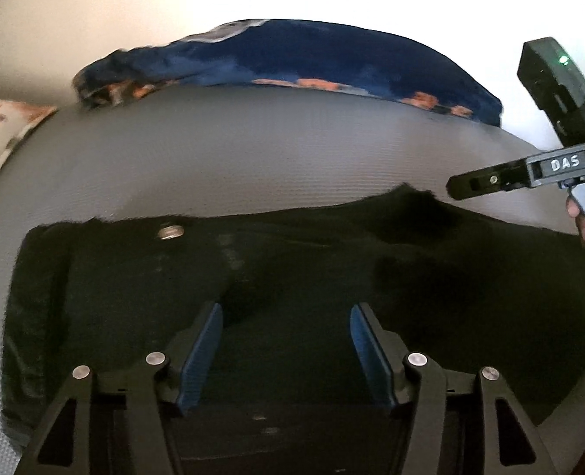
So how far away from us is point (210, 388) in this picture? About 11.4cm.
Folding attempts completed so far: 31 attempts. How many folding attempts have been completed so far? 31 attempts.
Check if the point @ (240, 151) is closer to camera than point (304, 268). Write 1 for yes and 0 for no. 0
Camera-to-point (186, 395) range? About 6.6cm.
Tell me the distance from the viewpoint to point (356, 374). About 12.5cm.
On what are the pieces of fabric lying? On a grey surface.
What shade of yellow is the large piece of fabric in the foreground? The large piece of fabric in the foreground is not yellow; it is black.
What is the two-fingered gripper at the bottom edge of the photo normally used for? It is normally used for grasping and moving objects.
